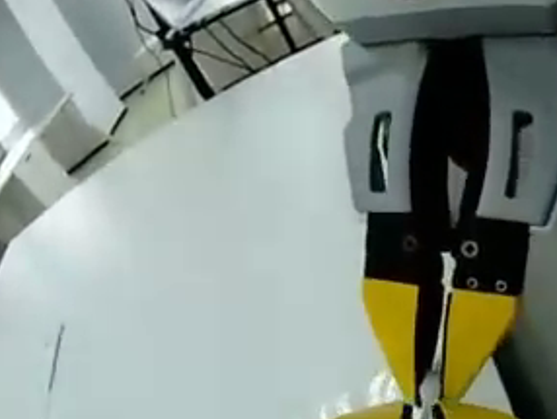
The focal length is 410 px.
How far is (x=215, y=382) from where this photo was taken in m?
0.348

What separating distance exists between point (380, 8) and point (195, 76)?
101.5 centimetres

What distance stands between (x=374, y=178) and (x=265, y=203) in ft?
1.124

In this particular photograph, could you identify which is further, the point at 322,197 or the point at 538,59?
the point at 322,197

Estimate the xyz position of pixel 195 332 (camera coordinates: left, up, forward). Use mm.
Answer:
(90, -120, 403)

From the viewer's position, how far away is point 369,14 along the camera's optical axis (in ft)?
0.370

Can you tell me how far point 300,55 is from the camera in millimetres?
743

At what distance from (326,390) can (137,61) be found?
4.982 metres

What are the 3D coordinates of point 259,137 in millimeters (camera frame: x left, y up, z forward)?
(29, 102, 593)

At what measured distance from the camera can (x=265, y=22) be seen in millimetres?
3125

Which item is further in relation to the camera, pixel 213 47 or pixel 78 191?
pixel 213 47

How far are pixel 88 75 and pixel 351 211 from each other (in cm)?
449.8

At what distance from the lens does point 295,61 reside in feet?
2.404

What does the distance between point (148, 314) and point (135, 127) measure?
12.263ft

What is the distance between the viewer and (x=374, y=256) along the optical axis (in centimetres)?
13.5

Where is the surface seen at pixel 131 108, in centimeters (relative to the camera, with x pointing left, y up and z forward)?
(177.5, 112.3, 450.9)

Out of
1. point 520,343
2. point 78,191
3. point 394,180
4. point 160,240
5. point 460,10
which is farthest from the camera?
point 78,191

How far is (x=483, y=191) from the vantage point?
4.43 inches

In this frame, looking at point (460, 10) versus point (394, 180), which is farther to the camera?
point (394, 180)

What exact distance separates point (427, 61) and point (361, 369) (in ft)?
0.752

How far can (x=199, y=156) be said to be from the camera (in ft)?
2.172

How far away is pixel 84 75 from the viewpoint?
3977mm

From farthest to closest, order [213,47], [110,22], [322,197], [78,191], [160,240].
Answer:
[110,22]
[213,47]
[78,191]
[160,240]
[322,197]
